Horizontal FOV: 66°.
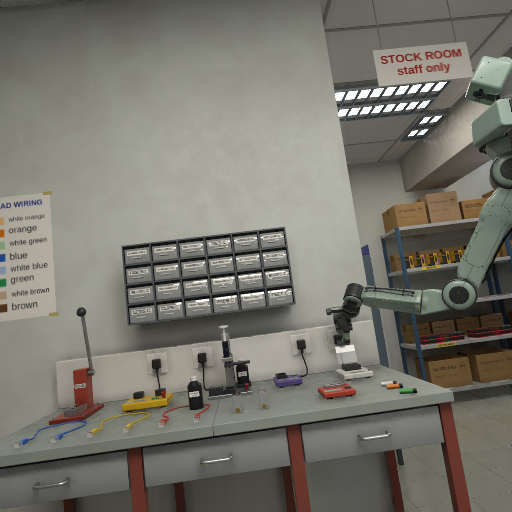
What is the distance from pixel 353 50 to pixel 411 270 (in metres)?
2.36

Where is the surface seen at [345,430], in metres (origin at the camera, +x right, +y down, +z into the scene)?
(0.251, 0.489, 1.113)

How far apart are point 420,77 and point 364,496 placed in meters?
2.00

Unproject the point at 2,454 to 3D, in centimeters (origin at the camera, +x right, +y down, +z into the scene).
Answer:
(-67.7, 53.0, 106.1)

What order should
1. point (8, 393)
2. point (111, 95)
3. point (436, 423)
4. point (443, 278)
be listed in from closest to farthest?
1. point (436, 423)
2. point (8, 393)
3. point (111, 95)
4. point (443, 278)

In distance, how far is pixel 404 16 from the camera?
7.820ft

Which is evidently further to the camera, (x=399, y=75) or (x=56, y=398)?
(x=399, y=75)

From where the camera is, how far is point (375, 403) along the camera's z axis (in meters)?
1.11

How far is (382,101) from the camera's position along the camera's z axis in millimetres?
3324

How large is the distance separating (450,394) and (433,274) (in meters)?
3.87

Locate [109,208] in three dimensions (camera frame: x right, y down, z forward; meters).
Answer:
(-0.672, -0.218, 1.823)

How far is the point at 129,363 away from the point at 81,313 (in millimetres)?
321

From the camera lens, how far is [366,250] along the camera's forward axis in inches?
116.17

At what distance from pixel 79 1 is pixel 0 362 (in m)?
1.75

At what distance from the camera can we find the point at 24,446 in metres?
1.11

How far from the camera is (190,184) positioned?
72.95 inches

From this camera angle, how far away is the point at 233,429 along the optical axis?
1.08m

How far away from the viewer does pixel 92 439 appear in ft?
3.59

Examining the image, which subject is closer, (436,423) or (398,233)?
(436,423)

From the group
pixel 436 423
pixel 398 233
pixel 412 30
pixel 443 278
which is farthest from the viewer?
pixel 443 278

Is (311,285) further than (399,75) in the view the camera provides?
No

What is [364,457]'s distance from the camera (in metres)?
1.70

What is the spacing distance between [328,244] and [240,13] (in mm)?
1245
